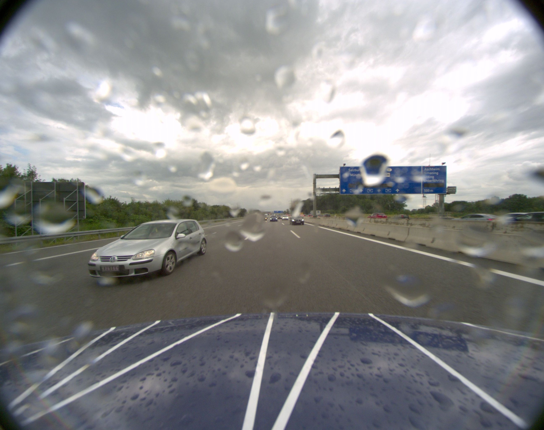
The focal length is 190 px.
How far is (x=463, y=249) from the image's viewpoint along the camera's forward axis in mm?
6545

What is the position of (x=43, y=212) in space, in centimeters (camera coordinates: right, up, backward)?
(-1855, 38, -1547)

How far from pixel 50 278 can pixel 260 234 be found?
39.2 ft

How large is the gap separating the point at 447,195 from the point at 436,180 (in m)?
3.84

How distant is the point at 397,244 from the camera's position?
9.74m

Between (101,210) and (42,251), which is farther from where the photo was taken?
(101,210)

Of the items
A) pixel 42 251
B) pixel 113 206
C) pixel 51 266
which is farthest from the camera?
pixel 113 206

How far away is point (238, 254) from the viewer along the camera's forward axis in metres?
8.14

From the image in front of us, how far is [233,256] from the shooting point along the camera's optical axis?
784 centimetres

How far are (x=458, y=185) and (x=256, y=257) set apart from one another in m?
49.1

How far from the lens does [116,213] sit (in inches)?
1280

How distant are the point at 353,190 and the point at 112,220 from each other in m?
43.6

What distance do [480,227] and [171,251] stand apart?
1462 cm

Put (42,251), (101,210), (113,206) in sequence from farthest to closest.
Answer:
1. (113,206)
2. (101,210)
3. (42,251)

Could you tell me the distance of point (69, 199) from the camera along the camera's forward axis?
51.0 ft

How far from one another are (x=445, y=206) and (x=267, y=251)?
4845 centimetres

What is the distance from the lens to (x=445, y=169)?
38.5 metres

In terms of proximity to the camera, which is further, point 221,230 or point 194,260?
point 221,230

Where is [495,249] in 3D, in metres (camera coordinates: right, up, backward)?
(6.59, -0.97, -5.66)

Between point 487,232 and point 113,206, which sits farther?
point 113,206

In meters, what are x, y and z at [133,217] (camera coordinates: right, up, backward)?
(-26.44, -0.01, -36.22)

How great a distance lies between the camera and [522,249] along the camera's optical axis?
504 centimetres

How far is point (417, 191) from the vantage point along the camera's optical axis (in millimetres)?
38611
